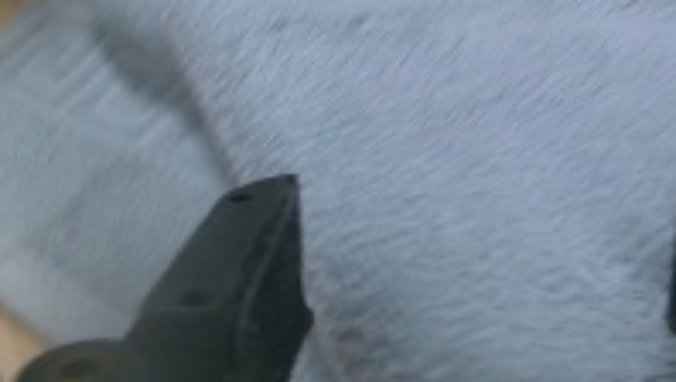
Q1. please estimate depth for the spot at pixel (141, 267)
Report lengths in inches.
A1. 7.3 inches

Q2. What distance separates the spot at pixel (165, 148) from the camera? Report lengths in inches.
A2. 8.3 inches

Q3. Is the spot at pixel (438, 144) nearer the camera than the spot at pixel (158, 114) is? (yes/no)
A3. yes

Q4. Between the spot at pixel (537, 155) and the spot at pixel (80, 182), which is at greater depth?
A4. the spot at pixel (80, 182)

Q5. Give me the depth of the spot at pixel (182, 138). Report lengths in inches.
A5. 8.4 inches

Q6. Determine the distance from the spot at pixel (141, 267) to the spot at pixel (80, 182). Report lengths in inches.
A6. 1.7 inches

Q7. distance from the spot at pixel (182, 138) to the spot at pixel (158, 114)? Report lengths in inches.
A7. 0.6 inches

